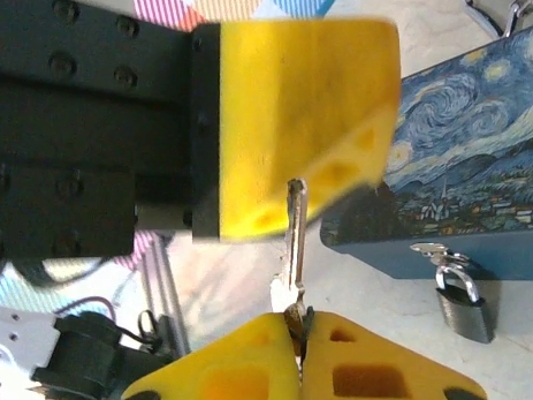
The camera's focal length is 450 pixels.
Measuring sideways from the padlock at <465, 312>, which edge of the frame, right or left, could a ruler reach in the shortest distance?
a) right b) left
a
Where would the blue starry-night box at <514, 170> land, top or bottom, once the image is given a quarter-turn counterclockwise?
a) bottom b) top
b
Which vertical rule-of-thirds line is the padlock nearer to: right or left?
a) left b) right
b
